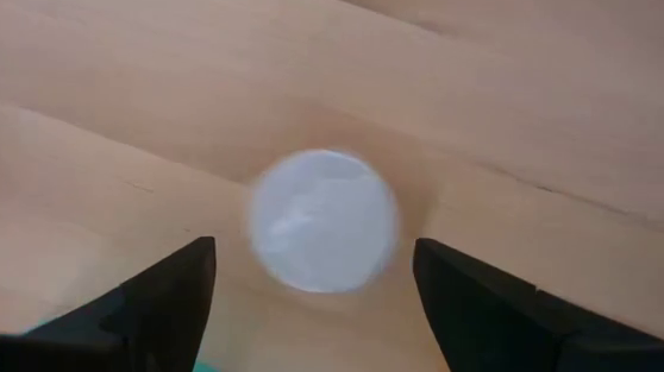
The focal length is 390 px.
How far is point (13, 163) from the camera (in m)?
0.196
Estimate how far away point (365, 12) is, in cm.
17.2
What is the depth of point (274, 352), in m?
0.199
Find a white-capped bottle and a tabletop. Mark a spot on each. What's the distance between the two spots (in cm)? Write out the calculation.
White-capped bottle: pixel (323, 220), depth ≈ 12.1 cm
Tabletop: pixel (83, 69), depth ≈ 18.6 cm
Offset in the image plane ≈ 12.9 cm
Depth offset = 18.6 − 12.1 = 6.5 cm
Distance = √(offset in the image plane² + depth offset²) = √(12.9² + 6.5²) = 14.4 cm
